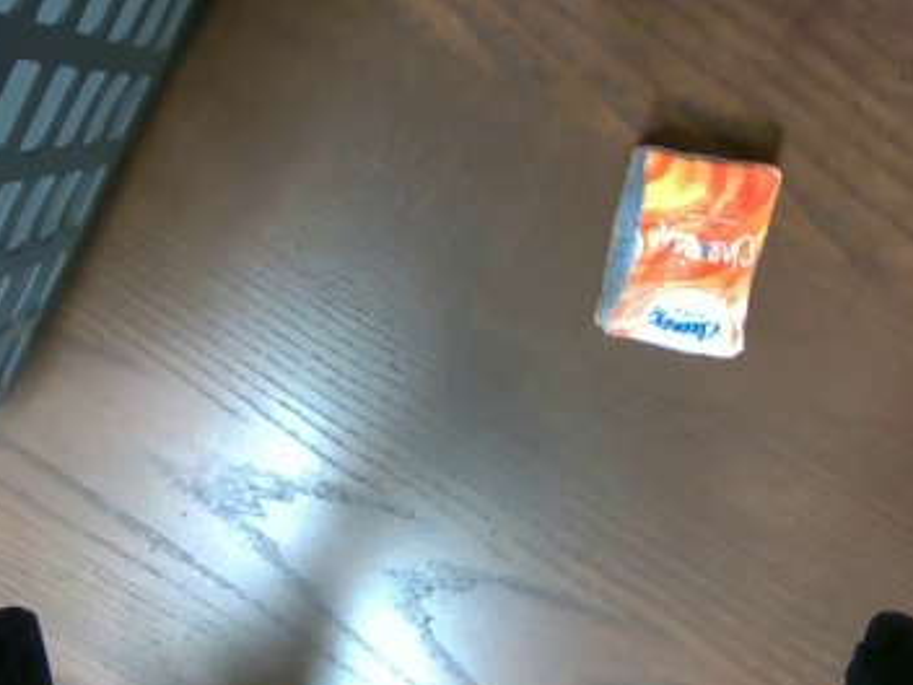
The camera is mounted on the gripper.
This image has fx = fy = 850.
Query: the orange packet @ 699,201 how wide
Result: Something like 5.5 centimetres.
